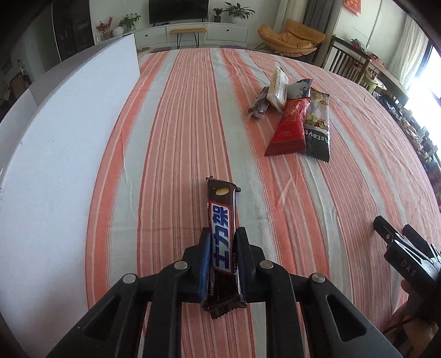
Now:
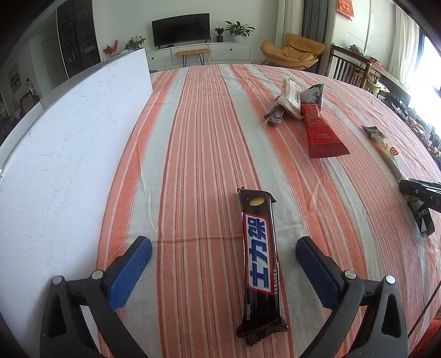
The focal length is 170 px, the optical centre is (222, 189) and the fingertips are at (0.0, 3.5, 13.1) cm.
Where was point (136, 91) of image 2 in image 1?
[121, 81]
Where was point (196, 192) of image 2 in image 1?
[173, 183]
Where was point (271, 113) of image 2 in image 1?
[255, 108]
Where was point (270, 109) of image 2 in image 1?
[254, 103]
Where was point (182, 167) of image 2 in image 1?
[162, 158]
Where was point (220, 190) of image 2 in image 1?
[194, 181]
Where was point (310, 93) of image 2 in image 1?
[297, 87]
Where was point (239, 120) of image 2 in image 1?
[221, 111]
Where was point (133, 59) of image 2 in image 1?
[120, 47]
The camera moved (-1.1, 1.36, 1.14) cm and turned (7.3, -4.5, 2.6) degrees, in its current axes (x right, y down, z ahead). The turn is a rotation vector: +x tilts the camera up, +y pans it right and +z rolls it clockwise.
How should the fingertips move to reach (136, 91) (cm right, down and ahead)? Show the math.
In image 1: (121, 81)
Lens distortion: too large to triangulate
Depth by eye ~ 19.4 cm
Right of the camera ~ -12.6 cm
Down from the camera ~ -14.3 cm
Offset = (right, down, depth) - fingertips = (-12.6, -14.3, 19.4) - (0.0, 3.5, 13.1) = (-12.6, -17.8, 6.3) cm
Between the fingers? no
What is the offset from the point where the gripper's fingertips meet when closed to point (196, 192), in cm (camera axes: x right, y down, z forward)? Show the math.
In image 1: (173, 183)
Lens distortion: small
Without the rotation = (173, 183) rotated by (-7.3, 4.5, -2.6) degrees = (187, 207)
Parallax in y = 207 - 192 = 15 px
Pixels from centre = 207 - 189 = 18 px
Depth = (focal length * move down - pixels from centre * move ahead) / parallax = (170 * 1.36 - 18 * 1.14) / 15 = (231.2 - 20.52) / 15 = 210.68 / 15 = 14.0 cm
Right of the camera = (x - centre x) * depth / focal length = (196 - 222) * 14.0 / 170 = -2.1 cm
Down from the camera = (y - centre y) * depth / focal length = (192 - 189) * 14.0 / 170 = 0.2 cm
Offset = (right, down, depth) - fingertips = (-2.1, 0.2, 14.0) - (0.0, 3.5, 13.1) = (-2.1, -3.3, 0.9) cm
Between the fingers? no
